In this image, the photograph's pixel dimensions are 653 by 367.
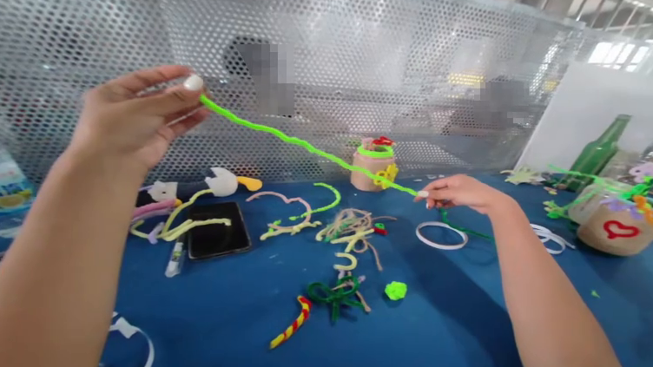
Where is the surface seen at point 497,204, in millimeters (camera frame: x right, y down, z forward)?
(227, 36, 335)

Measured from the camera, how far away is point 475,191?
14.26 inches

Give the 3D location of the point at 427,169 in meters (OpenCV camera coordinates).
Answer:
(0.303, -0.056, 0.792)

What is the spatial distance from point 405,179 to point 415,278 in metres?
0.42

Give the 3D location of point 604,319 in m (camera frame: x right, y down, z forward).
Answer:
(0.338, 0.219, 0.279)

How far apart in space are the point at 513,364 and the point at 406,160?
2.395 feet

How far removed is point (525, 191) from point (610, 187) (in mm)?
227

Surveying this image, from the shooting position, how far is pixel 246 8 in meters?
2.71

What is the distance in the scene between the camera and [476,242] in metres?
0.43

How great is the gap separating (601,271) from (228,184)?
66.7 centimetres

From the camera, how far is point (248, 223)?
0.47 meters

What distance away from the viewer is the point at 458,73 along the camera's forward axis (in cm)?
244.0

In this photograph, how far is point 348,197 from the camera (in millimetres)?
588

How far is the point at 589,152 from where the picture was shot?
25.04 inches

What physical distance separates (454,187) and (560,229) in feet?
1.04

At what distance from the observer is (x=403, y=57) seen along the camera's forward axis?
2391mm

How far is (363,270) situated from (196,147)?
553 millimetres

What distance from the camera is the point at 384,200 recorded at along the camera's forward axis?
57.4 centimetres
